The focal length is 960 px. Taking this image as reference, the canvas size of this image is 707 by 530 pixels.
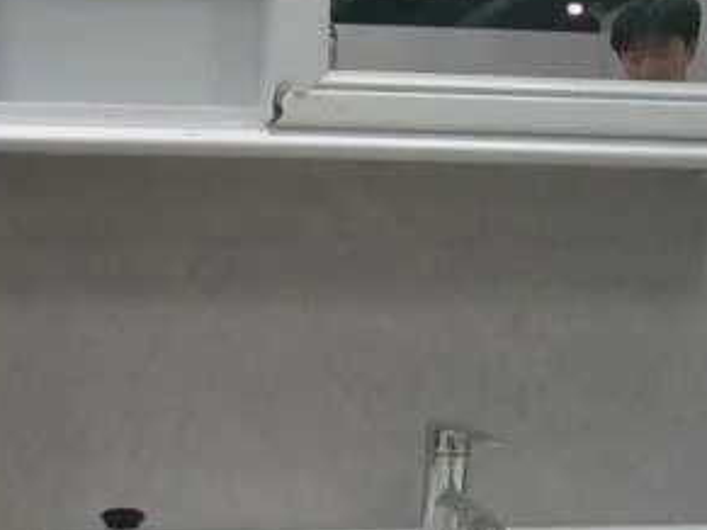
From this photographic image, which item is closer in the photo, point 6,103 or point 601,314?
point 6,103

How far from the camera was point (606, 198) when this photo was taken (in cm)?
103.7

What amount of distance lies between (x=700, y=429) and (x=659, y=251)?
0.20 metres

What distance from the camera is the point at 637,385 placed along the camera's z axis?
105.2cm

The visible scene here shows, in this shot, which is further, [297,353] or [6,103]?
[297,353]

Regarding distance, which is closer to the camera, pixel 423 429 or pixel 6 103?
pixel 6 103

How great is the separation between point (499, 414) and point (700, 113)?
341mm

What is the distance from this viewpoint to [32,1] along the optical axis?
891 mm

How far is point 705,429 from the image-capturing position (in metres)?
1.07

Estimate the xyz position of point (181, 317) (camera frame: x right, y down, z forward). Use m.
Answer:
(-0.172, 0.051, 0.934)

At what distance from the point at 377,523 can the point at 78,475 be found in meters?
0.31

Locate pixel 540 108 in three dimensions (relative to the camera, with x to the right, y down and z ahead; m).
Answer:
(0.161, -0.137, 0.900)

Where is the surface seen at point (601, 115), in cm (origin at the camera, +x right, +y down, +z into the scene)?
(21.6, -13.1, 91.4)

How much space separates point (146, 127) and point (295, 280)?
22.2cm

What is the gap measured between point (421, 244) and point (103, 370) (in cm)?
34.3

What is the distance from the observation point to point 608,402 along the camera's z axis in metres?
1.04

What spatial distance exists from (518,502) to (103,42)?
629mm

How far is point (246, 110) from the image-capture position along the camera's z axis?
85.6 cm

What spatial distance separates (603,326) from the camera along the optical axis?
1041 millimetres

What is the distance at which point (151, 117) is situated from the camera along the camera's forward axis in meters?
0.84

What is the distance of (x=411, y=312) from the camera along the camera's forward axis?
99.1cm
